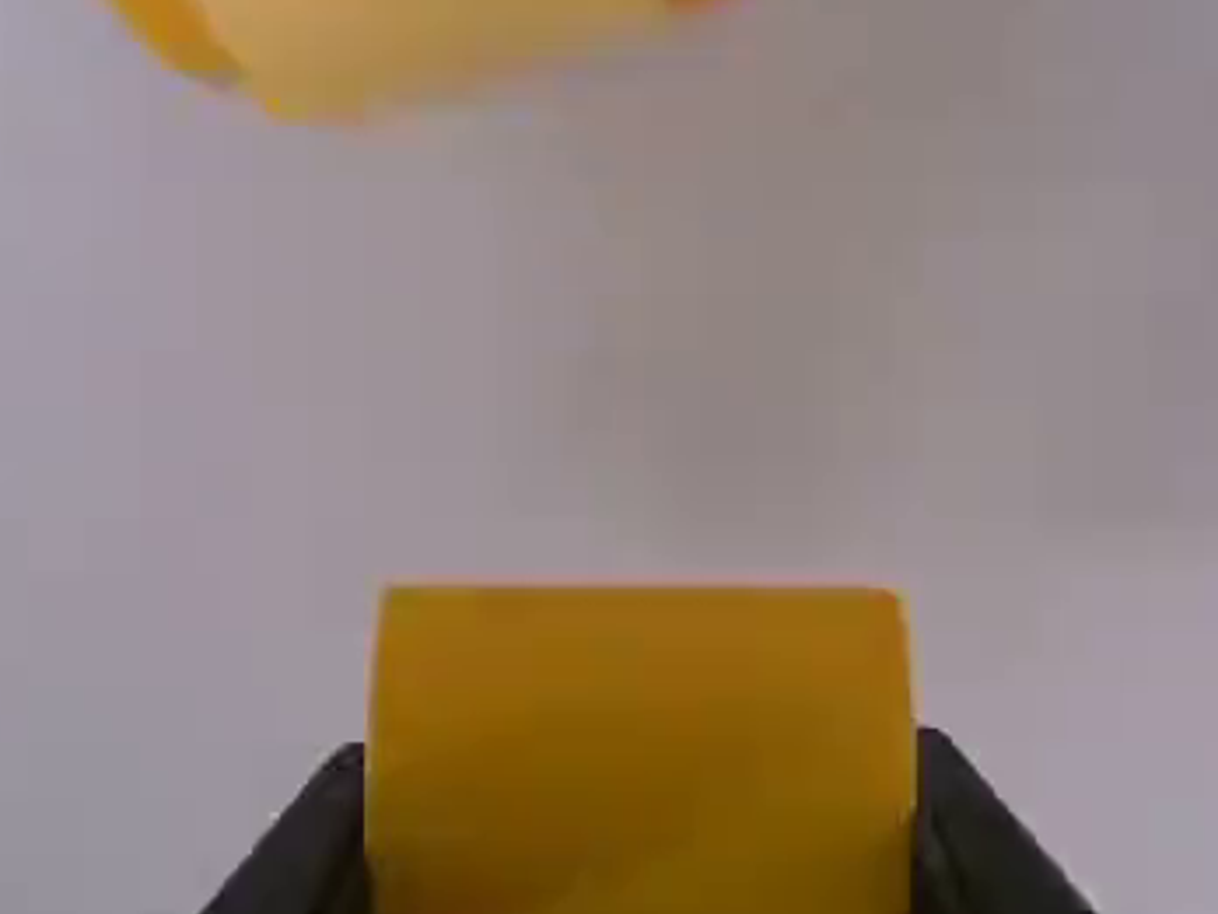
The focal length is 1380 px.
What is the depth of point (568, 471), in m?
0.171
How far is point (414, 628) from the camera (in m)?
0.083
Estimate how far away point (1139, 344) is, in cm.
15.6
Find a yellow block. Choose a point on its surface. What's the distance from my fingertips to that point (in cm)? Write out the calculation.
Where the fingertips would meet: at (658, 814), depth ≈ 9.5 cm
Yellow block: at (638, 800), depth ≈ 7.8 cm
Forward = object depth - fingertip depth = 7.8 - 9.5 = -1.7 cm
Right of the fingertips ≈ -0.1 cm
Down from the fingertips ≈ -0.7 cm
Total distance = √(forward² + right² + down²) = √((-1.7)² + (-0.1)² + (-0.7)²) = 1.8 cm
